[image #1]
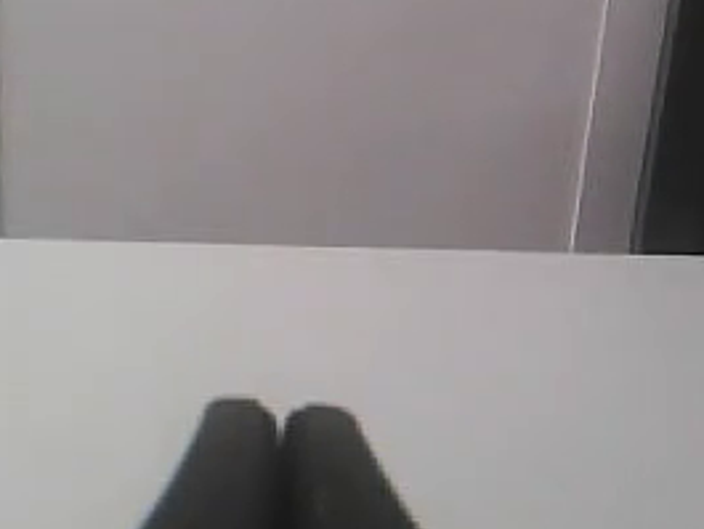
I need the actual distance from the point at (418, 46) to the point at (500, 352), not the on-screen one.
30.4cm or so.
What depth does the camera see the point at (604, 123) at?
91.8cm or so.
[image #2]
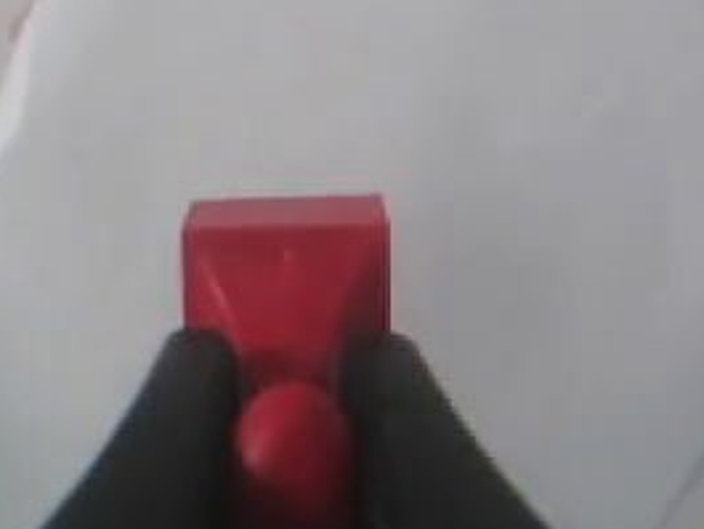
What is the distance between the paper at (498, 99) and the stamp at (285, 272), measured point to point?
Around 7.6cm, point to point.
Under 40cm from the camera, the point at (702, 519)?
Yep
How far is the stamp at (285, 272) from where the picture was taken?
The depth is 11.6cm.
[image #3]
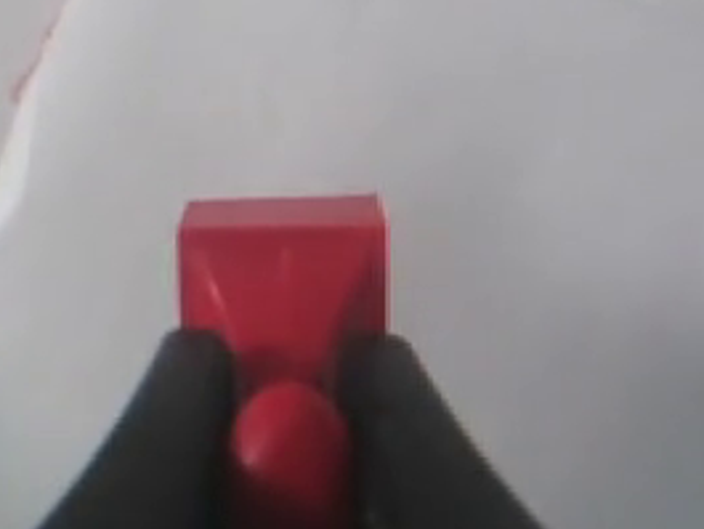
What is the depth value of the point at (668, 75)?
I'd say 17.5cm.
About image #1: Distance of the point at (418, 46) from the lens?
The depth is 88.8cm.
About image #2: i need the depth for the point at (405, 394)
About 11.1cm.
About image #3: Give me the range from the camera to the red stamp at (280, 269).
It's 11.5cm away.
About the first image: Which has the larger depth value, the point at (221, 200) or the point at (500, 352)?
The point at (221, 200), it's more distant.
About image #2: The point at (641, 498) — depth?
The depth is 19.2cm.
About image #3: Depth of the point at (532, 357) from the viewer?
Close to 17.9cm.
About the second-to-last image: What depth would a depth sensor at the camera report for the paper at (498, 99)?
Somewhere near 18.3cm.
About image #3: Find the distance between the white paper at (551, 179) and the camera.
It's about 17.6cm away.
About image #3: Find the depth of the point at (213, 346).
About 11.7cm from the camera.
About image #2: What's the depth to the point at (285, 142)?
Roughly 18.3cm.
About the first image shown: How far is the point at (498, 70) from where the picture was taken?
Roughly 89.6cm.
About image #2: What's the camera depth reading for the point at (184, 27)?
That's 18.1cm.
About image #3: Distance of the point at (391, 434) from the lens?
Maybe 10.4cm.
